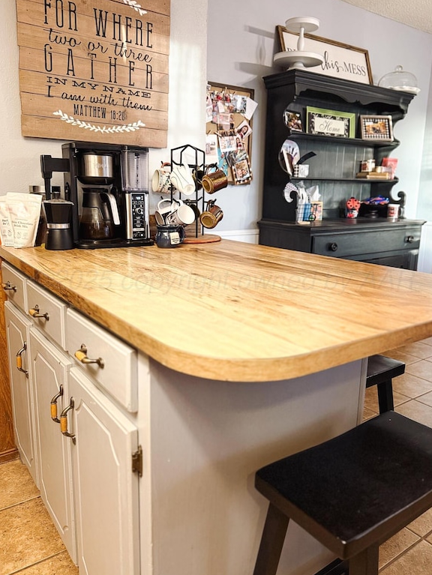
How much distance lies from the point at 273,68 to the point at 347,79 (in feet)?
1.96

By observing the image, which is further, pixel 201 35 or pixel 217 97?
pixel 217 97

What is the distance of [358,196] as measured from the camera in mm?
3834

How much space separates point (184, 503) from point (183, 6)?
2.08 m

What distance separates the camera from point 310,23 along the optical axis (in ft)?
9.19

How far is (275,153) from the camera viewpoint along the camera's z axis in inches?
122

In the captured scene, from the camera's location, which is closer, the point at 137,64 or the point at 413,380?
the point at 137,64

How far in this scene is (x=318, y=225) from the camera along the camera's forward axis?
2.95m

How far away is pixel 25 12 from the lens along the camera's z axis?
1.73 m

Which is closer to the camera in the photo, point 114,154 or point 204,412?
point 204,412

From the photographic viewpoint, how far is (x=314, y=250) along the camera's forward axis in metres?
2.91

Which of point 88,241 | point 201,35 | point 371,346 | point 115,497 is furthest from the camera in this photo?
point 201,35

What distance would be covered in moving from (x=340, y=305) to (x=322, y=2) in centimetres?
310

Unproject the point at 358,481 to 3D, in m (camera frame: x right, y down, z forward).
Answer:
(0.28, 0.39, 0.92)

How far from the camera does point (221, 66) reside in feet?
9.39

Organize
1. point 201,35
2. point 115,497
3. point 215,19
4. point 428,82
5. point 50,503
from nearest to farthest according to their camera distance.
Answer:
point 115,497
point 50,503
point 201,35
point 215,19
point 428,82

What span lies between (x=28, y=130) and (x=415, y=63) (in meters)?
3.57

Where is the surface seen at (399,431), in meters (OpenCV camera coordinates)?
(0.43, 0.34, 1.09)

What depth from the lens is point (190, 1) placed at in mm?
2108

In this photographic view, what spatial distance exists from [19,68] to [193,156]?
0.86m

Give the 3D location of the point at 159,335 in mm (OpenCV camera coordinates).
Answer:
(-94, 79, 767)

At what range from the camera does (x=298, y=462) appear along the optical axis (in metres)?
0.98

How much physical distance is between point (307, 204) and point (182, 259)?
175cm
